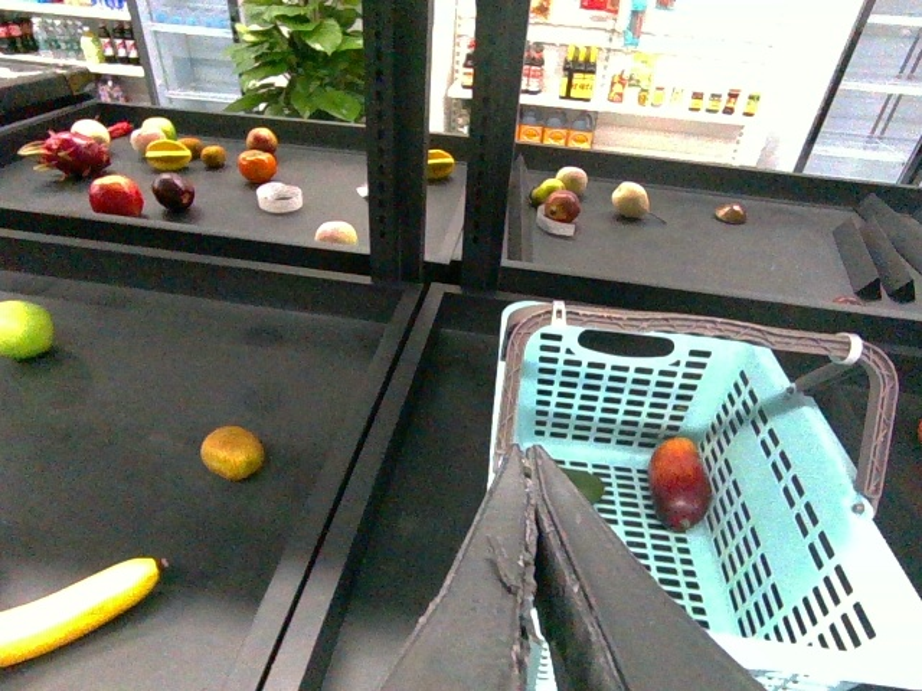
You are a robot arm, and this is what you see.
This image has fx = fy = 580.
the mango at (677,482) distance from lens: 63.3cm
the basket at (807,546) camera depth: 47.7cm
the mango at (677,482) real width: 6.3cm
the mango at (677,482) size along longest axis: 10.1cm
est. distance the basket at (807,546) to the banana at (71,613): 63.2cm
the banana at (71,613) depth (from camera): 49.4cm
